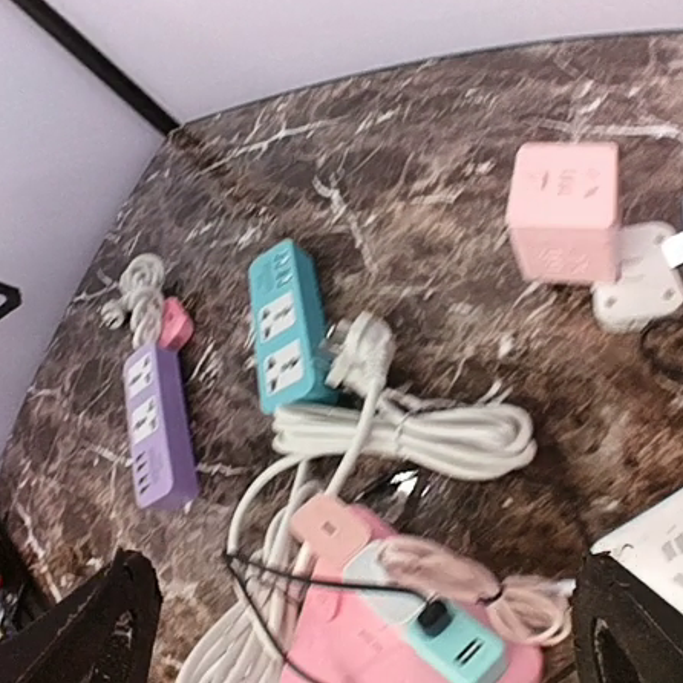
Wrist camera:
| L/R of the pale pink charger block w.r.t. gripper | Right |
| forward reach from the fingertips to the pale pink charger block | 196 mm |
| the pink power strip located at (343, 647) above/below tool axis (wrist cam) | 163 mm down |
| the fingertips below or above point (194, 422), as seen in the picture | Below |
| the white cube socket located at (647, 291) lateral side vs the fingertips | Right |
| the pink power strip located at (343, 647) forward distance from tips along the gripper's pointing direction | 78 mm |
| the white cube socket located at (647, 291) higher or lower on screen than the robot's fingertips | Higher |
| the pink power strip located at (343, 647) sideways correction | 12 mm left |
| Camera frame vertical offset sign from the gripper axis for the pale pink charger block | Up |
